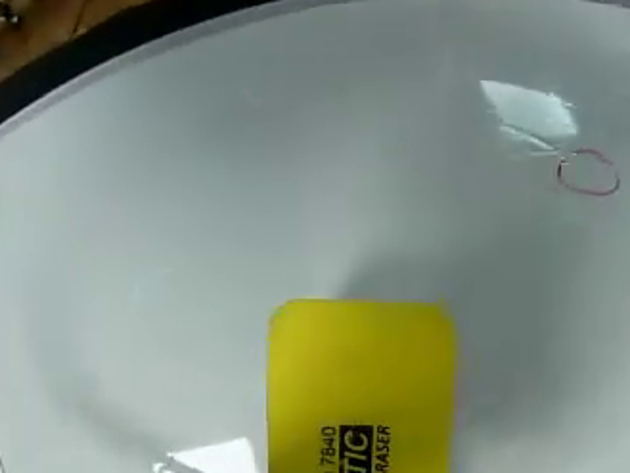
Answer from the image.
(1) what depth is the red circle at pixel (586, 175) at
No need to be exact.
Solution: Depth: 181 millimetres.
(2) What's the depth to the yellow eraser at pixel (360, 466)? No need to be exact.
Solution: Maybe 82 millimetres.
(3) How far is it from the red circle at pixel (586, 175) over to the whiteboard at pixel (117, 234)? No need to be exact.
Solution: My estimate is 247 millimetres.
(4) For this image, is the camera closer to the spot at pixel (343, 405) or not, when compared with the whiteboard at pixel (117, 234)? Return a boolean.
Solution: True
(5) Does the spot at pixel (554, 140) appear deeper in the image than the spot at pixel (458, 410)? Return a boolean.
Solution: True
(6) What's the camera's distance to the spot at pixel (491, 427)? No need to be exact.
Solution: About 148 millimetres from the camera.
